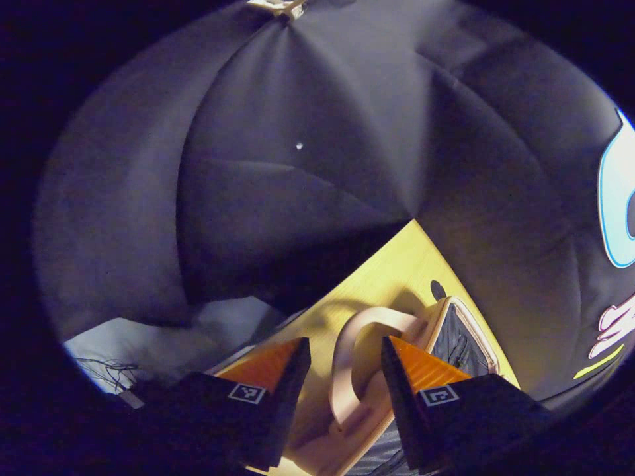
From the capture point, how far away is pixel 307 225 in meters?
0.426

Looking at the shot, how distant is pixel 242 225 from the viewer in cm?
38.8

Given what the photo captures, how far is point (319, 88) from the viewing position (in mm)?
225

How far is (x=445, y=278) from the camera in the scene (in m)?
0.378

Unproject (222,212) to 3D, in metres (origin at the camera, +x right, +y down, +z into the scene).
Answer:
(-0.175, -0.052, 0.358)

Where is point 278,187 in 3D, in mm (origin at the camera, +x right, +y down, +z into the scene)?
(-70, -101, 363)

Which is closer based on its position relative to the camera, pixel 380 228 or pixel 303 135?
pixel 303 135

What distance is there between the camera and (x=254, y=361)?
0.097 m

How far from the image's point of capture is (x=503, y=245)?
281 millimetres

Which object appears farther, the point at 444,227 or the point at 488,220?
the point at 444,227

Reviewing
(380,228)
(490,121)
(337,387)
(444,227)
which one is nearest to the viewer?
(337,387)

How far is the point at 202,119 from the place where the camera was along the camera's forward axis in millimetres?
220

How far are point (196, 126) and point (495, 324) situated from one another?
2.529 ft

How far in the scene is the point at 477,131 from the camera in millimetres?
217

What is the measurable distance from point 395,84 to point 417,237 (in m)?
0.339

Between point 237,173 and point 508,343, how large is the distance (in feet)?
2.582

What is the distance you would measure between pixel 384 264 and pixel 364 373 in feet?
0.603

